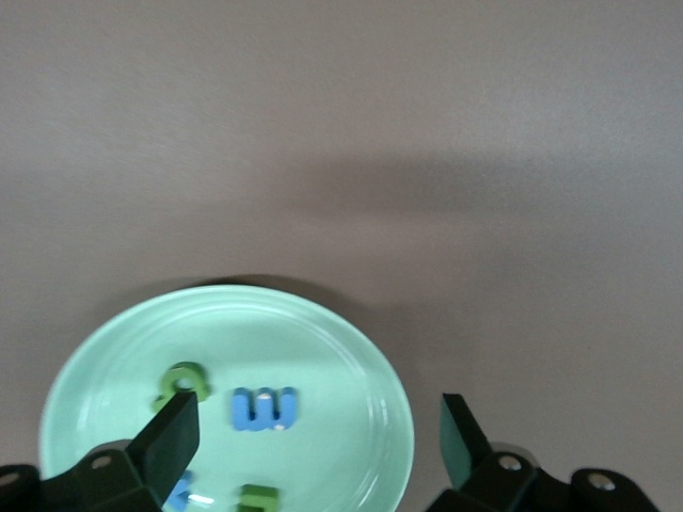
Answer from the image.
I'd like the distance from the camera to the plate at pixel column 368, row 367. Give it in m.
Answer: Roughly 0.234 m from the viewpoint.
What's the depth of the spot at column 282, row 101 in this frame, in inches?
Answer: 8.4 in, roughly.
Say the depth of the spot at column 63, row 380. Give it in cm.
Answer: I'd say 20.4 cm.
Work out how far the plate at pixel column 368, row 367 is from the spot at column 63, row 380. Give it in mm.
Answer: I get 157 mm.
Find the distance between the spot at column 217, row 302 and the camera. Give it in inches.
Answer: I'd estimate 8.8 in.
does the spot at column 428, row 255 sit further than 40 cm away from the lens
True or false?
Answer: false
